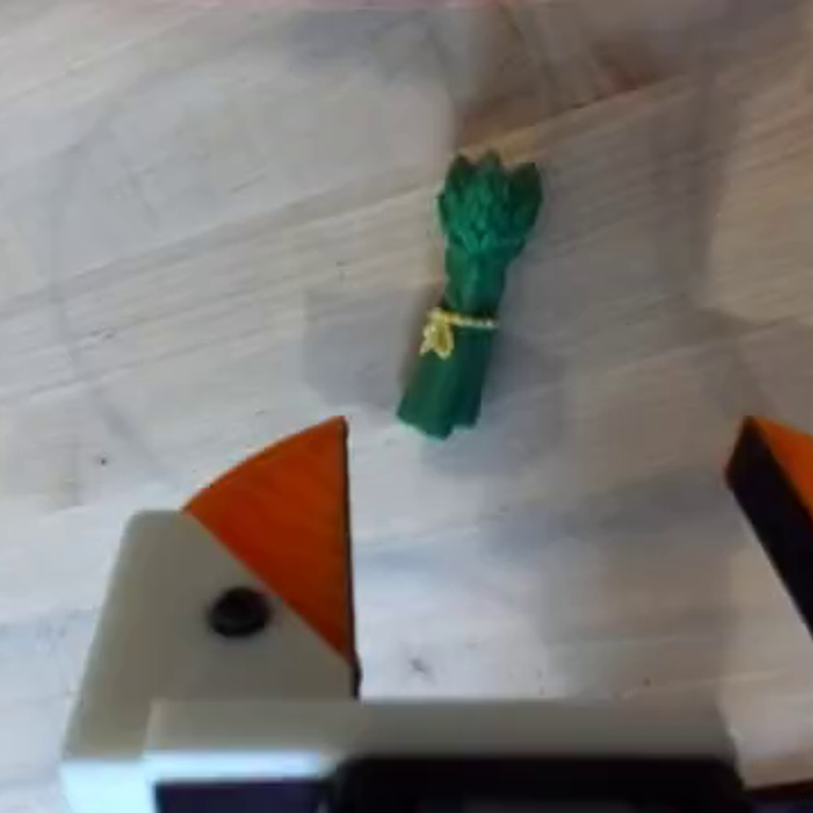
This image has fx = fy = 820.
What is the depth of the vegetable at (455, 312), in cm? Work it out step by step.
Physical span ≈ 9.8 cm
Edges: (420, 431), (502, 159)
Span in pixels = √((502 - 420)² + (431 - 159)²) = 284 px
Distance = focal length × physical span / span in pixels = 820 × 9.8 / 284 = 28.3 cm
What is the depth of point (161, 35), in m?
0.30
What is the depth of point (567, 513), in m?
0.33
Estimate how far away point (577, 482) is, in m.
0.32
